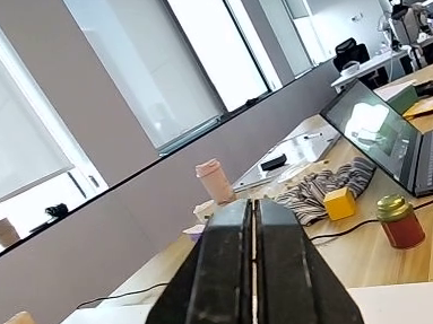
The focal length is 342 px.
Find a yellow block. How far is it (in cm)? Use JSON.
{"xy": [339, 204], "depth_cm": 71.0}
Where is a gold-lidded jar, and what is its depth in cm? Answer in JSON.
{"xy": [399, 223], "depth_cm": 51.9}
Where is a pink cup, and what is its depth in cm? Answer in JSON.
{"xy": [215, 180], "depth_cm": 117.0}
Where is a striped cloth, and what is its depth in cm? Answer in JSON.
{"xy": [309, 193], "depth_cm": 85.0}
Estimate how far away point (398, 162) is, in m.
0.719
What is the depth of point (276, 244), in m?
0.072
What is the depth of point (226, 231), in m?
0.078
